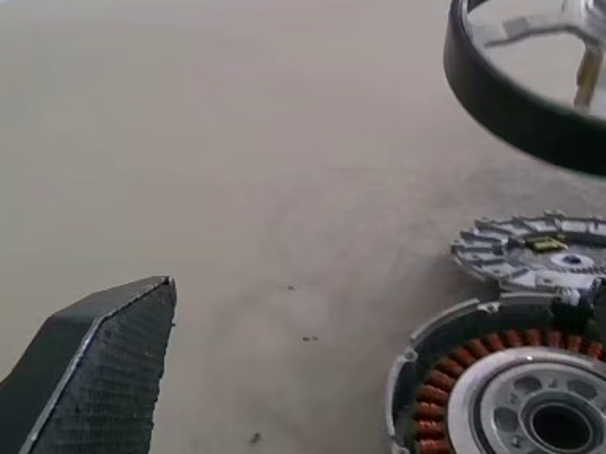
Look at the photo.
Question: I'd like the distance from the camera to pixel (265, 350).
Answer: 20.0 cm

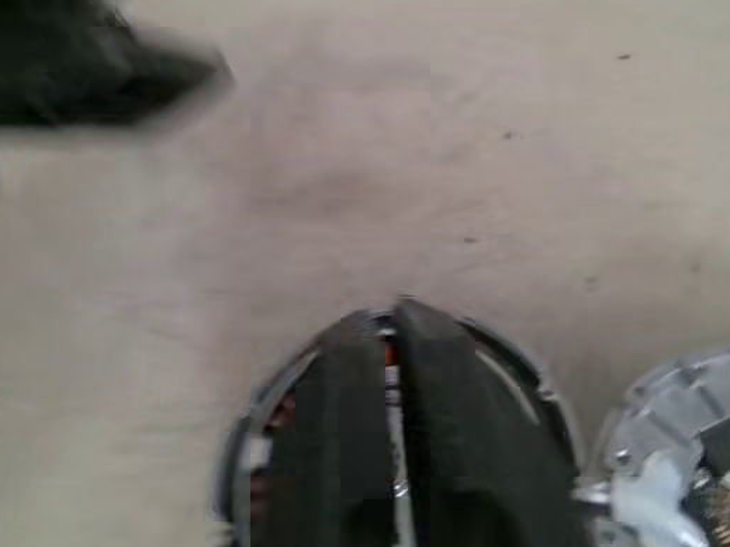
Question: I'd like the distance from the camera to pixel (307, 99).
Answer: 26.0 cm

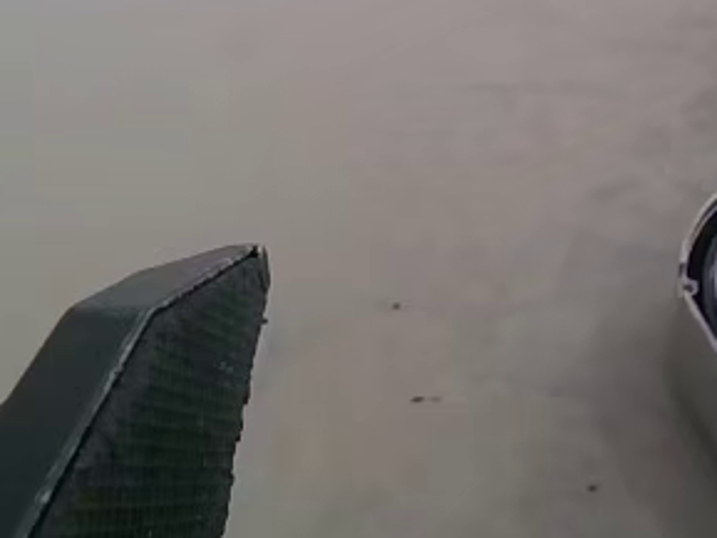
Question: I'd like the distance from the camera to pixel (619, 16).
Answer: 30.1 cm

